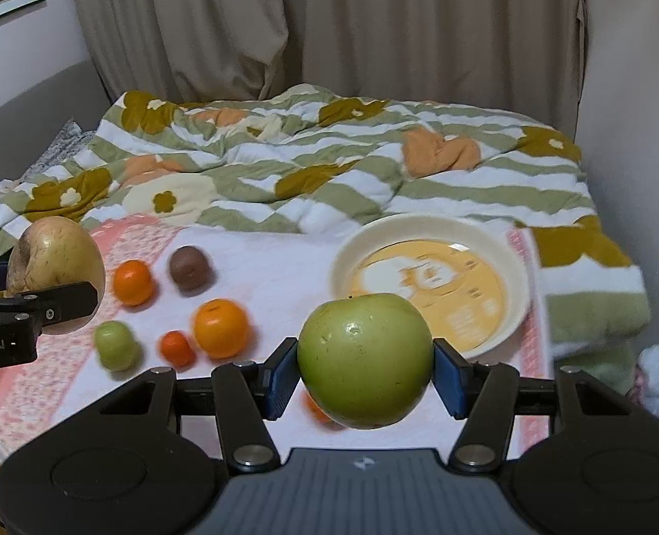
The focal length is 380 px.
Estimate the true distance between the rumpled quilt located at x=348, y=173 and point x=385, y=328. (Unit: centimeters) Tell me briefly. Answer: roughly 75.9 cm
Say whether the bed located at x=606, y=299 is located less than 100 cm from the camera that shot this. Write 1 for yes and 0 for no. Answer: 1
So how far away from us is the rumpled quilt located at x=348, y=173 in this picture in centimeters? Tell me briefly. Answer: 84.0 cm.
Straight-line distance, the bed located at x=606, y=299 to the cream bowl located at x=515, y=274 in centimeters? Tell me briefly. Answer: My estimate is 24.2 cm.
200 cm — is point x=553, y=15 closer than that to the camera? Write 1 for yes and 0 for no. Answer: 1
How far does point x=147, y=119 lie from the point of view of this shot in centimeters? Tell me briefly. Answer: Roughly 112.7 cm.
between point x=158, y=115 and the cream bowl located at x=515, y=274 which is further from camera
Tell me briefly. Answer: I think point x=158, y=115.
Which has more distance from the camera: point x=332, y=173 or point x=385, y=328? Tell me briefly. Answer: That's point x=332, y=173.
